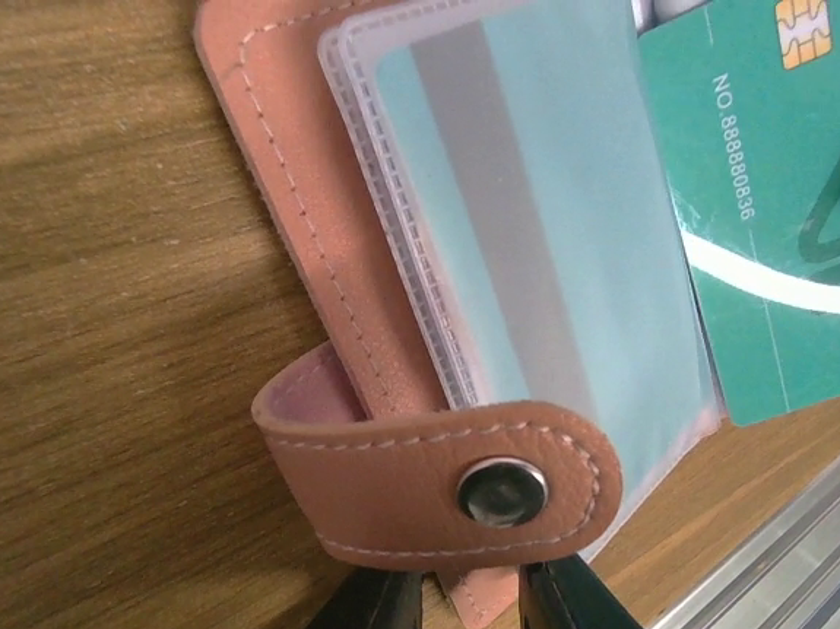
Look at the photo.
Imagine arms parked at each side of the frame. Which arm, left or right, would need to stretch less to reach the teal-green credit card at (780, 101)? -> right
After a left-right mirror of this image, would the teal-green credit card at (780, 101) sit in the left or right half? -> left
